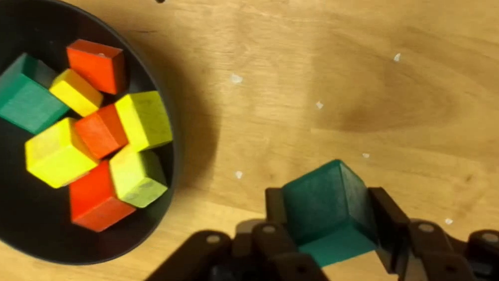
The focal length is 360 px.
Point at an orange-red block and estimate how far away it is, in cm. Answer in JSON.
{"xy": [98, 210], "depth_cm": 26.8}
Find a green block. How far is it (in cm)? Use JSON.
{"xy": [21, 101], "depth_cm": 25.1}
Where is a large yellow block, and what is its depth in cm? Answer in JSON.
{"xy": [60, 161], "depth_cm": 26.2}
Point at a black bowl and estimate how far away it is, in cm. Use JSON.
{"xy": [5, 28], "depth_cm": 23.4}
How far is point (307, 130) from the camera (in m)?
0.271
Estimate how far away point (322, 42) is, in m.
0.249
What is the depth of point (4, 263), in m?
0.353
